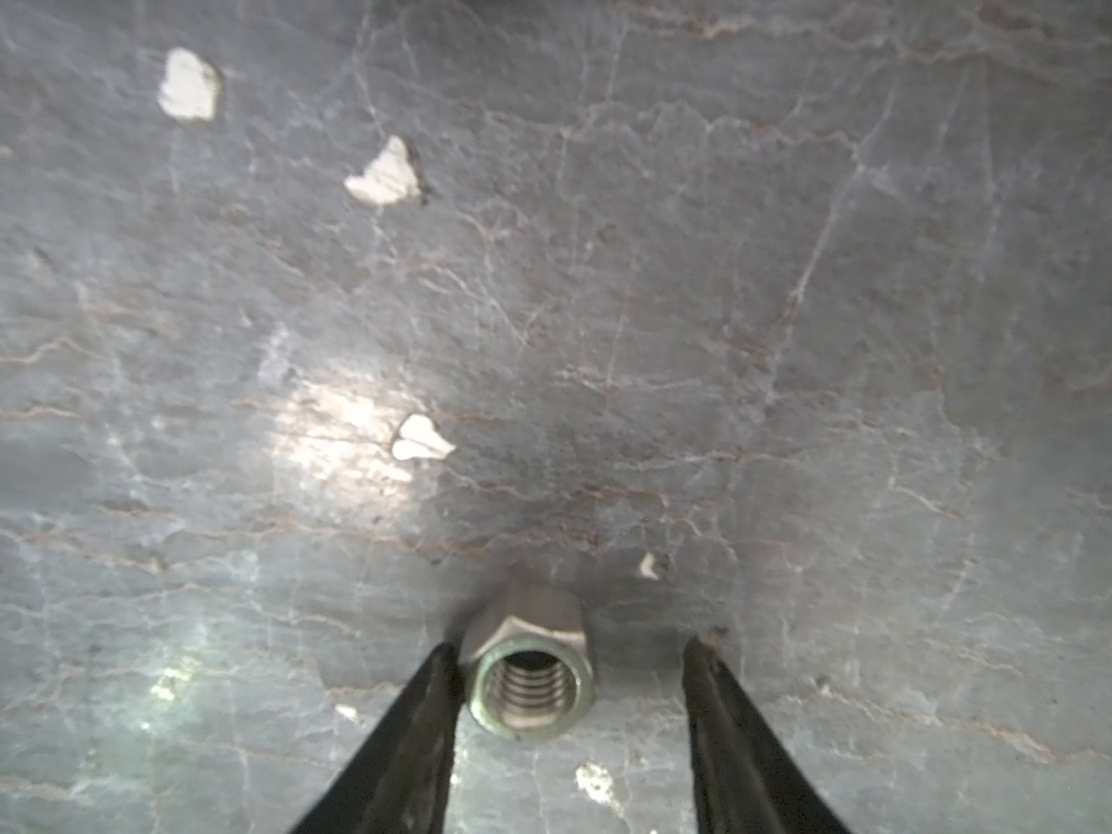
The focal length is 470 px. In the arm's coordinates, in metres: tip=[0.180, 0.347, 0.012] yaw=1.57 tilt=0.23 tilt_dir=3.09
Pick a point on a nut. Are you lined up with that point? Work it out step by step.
Nut: at (526, 658)
Where the gripper would land: (563, 670)
Error right in the picture ≈ -0.008 m
Error up in the picture ≈ 0.001 m
Picture right, in the arm's axes = (cos(yaw), sin(yaw)) = (cos(1.57), sin(1.57)) = (0.001, 1.000)
Picture up, in the arm's axes = (-sin(yaw), cos(yaw)) = (-1.000, 0.001)
Move = error right × picture right + error up × picture up = -0.008 × (0.001, 1.000) + 0.001 × (-1.000, 0.001) = (-0.001, -0.008) m
Target = tip + move = (0.180, 0.347) + (-0.001, -0.008) = (0.179, 0.339) m
Length of the move = √((-0.001)² + (-0.008)²) = 0.008 m
Lined up (within 0.02 m)? 0.008 < 0.02, so yes
